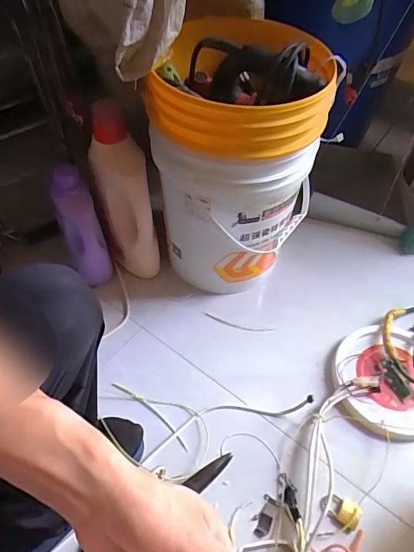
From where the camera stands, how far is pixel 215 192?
0.721 metres

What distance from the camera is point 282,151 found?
2.155 feet

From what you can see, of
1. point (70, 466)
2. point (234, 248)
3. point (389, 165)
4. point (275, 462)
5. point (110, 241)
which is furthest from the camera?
point (389, 165)

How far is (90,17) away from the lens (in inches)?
25.92

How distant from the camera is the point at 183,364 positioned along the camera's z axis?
0.860 m

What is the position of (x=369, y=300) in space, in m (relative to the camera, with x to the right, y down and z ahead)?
(0.359, 0.053, 0.943)

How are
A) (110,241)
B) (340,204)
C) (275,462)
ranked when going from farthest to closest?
(340,204) > (110,241) > (275,462)

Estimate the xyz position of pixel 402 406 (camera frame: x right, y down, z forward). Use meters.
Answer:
(0.373, 0.250, 0.817)

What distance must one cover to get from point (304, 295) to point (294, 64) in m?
0.485

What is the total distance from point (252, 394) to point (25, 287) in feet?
1.833

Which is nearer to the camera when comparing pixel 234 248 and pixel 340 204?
pixel 234 248

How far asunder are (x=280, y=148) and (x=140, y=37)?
262 mm

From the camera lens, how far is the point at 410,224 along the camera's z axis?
1063 millimetres

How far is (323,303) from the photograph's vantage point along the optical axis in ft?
3.091

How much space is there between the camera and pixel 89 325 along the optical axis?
0.411 metres

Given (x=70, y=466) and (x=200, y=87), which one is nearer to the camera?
(x=70, y=466)

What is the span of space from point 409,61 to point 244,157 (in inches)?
34.66

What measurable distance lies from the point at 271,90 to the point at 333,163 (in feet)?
1.746

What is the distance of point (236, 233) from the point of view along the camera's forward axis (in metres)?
0.804

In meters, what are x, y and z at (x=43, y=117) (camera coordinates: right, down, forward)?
(-0.347, -0.336, 0.906)

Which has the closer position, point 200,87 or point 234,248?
point 200,87

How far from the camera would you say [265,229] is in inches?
32.56

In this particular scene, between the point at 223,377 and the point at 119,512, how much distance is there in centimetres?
57.7
